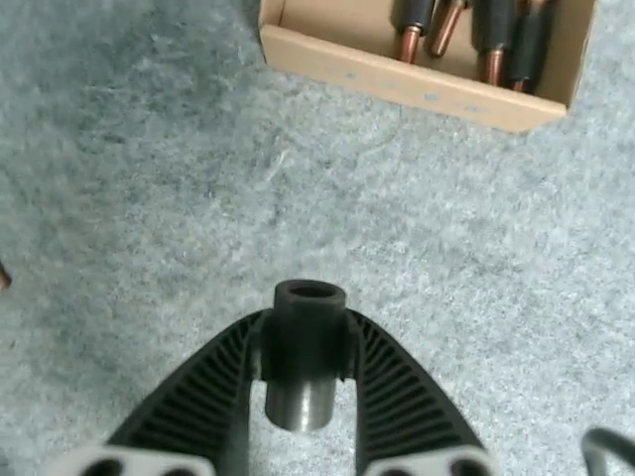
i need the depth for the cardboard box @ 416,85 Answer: Close to 22.7 centimeters.
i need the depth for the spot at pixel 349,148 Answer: Close to 26.2 centimeters.
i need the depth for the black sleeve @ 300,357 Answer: Close to 11.1 centimeters.
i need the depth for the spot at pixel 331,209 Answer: Close to 26.3 centimeters.
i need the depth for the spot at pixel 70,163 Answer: Close to 25.3 centimeters.
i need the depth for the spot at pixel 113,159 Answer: Close to 25.4 centimeters.
